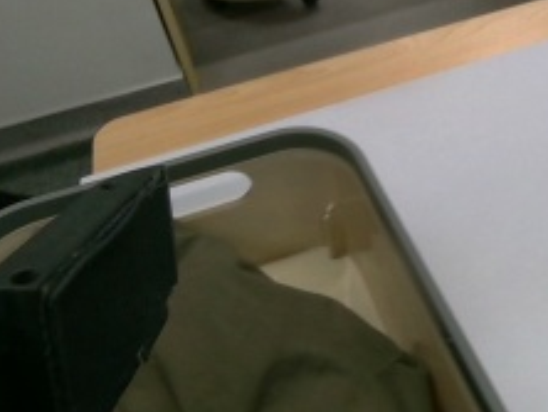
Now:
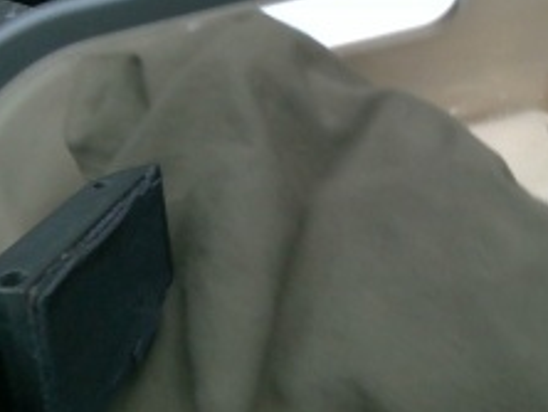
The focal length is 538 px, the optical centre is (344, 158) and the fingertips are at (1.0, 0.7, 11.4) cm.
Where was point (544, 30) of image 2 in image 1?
[305, 198]
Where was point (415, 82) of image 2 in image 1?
[238, 234]
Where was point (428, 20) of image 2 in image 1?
[236, 197]
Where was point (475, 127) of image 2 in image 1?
[278, 260]
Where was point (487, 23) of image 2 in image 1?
[270, 196]
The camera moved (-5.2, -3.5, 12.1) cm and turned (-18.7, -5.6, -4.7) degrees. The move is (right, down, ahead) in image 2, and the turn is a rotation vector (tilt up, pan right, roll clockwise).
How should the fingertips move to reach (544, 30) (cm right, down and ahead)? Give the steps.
Match in image 1: (305, 198)
Lens distortion: small
With the camera's turn undone = (305, 198) rotated by (18.7, 5.6, 4.7) degrees = (362, 18)
Shift in x = 362 − 544 = -182 px
Pixels from centre = 362 − 344 = 18 px
Depth = (focal length × move right − pixels from centre × move ahead) ÷ shift = (538 × (-5.2) − 18 × 12.1) ÷ (-182) = (-2797.6 − 217.8) ÷ (-182) = -3015.4 ÷ (-182) = 16.6 cm
Right of the camera = (x − centre x) × depth ÷ focal length = (544 − 344) × 16.6 ÷ 538 = 6.2 cm
Down from the camera = (y − centre y) × depth ÷ focal length = (30 − 158) × 16.6 ÷ 538 = -3.9 cm
Offset = (right, down, depth) − fingertips = (6.2, -3.9, 16.6) − (1.0, 0.7, 11.4) = (5.2, -4.6, 5.2) cm
Between the fingers? no
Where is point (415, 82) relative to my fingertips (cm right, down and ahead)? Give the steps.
Match in image 1: (238, 234)
Lens distortion: small
With the camera's turn undone = (238, 234) rotated by (18.7, 5.6, 4.7) degrees = (293, 50)
Shift in x = 293 − 415 = -122 px
Pixels from centre = 293 − 344 = -51 px
Depth = (focal length × move right − pixels from centre × move ahead) ÷ shift = (538 × (-5.2) − (-51) × 12.1) ÷ (-122) = (-2797.6 − (-617.1)) ÷ (-122) = -2180.5 ÷ (-122) = 17.9 cm
Right of the camera = (x − centre x) × depth ÷ focal length = (415 − 344) × 17.9 ÷ 538 = 2.4 cm
Down from the camera = (y − centre y) × depth ÷ focal length = (82 − 158) × 17.9 ÷ 538 = -2.5 cm
Offset = (right, down, depth) − fingertips = (2.4, -2.5, 17.9) − (1.0, 0.7, 11.4) = (1.4, -3.2, 6.5) cm
Between the fingers? no
